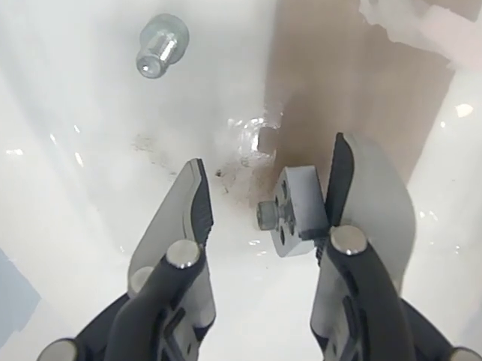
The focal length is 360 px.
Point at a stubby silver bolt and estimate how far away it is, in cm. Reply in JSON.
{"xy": [163, 40], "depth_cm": 10.1}
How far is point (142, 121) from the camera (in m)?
0.125
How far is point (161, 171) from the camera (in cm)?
14.0
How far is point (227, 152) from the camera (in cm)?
13.6
